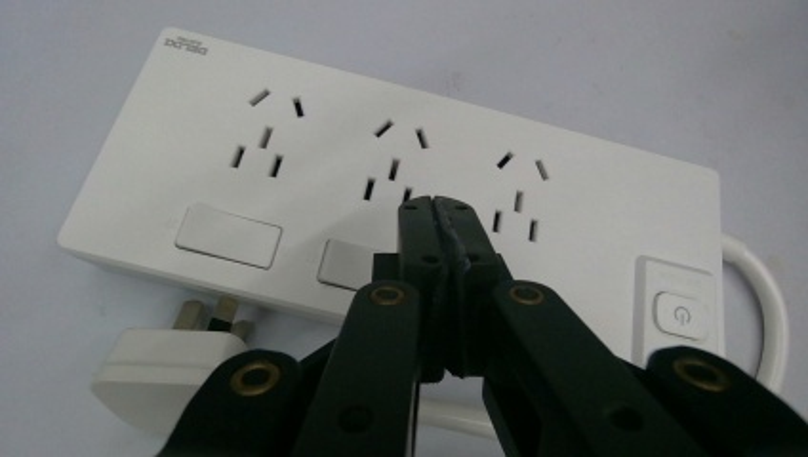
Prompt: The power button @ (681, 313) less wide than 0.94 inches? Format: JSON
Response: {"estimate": true}

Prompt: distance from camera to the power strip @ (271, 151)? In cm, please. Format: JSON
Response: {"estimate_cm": 13.8}

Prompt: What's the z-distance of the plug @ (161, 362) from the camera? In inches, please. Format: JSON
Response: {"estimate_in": 4.1}

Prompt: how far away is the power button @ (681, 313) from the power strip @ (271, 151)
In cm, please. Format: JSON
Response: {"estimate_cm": 14.5}

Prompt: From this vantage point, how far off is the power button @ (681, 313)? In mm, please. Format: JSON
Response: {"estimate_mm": 135}

